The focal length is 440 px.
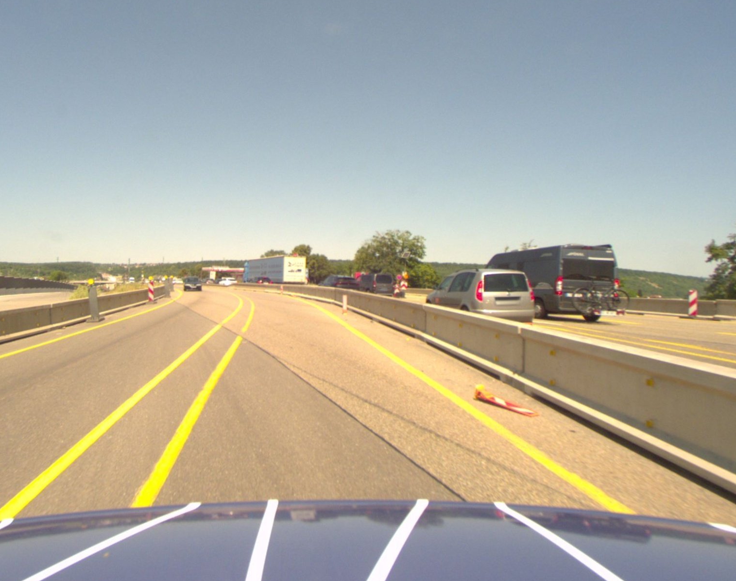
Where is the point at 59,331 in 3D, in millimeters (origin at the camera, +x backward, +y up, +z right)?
(-11346, -1239, -9076)

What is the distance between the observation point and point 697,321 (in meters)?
20.9

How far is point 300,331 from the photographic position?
12.0 metres

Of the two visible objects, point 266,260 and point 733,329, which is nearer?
point 733,329

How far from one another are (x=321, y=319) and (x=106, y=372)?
29.3ft

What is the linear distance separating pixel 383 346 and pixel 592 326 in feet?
28.7

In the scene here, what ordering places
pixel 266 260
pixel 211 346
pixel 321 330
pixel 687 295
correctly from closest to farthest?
pixel 211 346 → pixel 321 330 → pixel 687 295 → pixel 266 260

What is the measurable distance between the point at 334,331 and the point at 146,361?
5.63m

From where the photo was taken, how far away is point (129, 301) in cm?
1882

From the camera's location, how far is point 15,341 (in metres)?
9.29

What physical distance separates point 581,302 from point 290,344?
942 cm

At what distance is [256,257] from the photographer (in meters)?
56.4

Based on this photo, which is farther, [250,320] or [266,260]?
[266,260]

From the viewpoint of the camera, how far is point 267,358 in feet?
27.3

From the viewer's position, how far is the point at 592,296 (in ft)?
47.1

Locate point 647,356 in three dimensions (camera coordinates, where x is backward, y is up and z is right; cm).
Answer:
(-991, -124, 512)

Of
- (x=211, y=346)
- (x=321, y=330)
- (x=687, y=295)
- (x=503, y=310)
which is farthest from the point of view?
(x=687, y=295)

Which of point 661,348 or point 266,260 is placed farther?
point 266,260

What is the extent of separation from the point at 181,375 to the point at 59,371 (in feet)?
7.80

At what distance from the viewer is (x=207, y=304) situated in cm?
2167

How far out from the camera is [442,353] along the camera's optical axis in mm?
8655

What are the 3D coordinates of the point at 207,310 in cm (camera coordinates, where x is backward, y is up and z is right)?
(-1809, -90, -708)

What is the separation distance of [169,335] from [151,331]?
104 centimetres
